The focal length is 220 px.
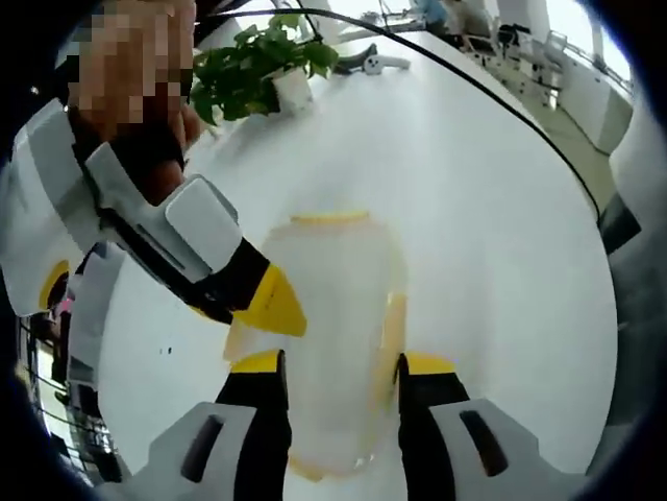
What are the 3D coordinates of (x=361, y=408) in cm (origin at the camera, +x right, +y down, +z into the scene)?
(1.8, 12.8, 14.7)

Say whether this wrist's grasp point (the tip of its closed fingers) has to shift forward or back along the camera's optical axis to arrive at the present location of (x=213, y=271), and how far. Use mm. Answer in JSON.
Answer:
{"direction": "back", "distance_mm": 58}

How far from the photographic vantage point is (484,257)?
0.564ft

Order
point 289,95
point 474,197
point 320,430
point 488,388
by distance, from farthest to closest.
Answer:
point 289,95 → point 474,197 → point 320,430 → point 488,388

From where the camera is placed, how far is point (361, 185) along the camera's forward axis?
0.864ft

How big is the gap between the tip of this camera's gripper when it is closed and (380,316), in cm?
7.0

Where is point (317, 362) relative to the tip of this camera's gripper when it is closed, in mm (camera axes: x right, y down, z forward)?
(-16, 48, 55)

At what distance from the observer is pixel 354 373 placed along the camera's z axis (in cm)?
16.5

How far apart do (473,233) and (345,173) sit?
178 millimetres

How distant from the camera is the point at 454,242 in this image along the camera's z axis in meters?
0.19

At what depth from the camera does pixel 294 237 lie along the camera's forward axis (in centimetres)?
25.8

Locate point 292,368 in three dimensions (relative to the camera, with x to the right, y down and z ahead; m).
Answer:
(-0.043, 0.109, 0.182)

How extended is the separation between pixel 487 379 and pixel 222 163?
2.046 feet

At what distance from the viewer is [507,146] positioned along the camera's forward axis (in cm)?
21.7

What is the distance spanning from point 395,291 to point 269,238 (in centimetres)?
16.9

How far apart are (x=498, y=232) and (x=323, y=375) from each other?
0.698 feet

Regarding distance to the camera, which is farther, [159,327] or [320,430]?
[159,327]

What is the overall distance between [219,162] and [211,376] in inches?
19.67

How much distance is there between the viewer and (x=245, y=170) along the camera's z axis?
1.291 ft

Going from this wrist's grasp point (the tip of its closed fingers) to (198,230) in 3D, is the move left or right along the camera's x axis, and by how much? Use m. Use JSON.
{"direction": "left", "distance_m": 0.042}

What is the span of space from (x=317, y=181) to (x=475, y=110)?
307 millimetres

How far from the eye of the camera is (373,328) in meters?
0.18

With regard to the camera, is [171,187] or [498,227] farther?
[498,227]

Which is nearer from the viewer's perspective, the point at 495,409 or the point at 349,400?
the point at 495,409

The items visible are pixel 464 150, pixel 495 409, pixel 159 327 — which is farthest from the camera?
pixel 159 327

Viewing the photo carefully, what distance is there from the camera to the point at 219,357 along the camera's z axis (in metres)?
0.21

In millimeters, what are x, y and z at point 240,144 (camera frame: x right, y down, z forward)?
(-256, -277, 486)
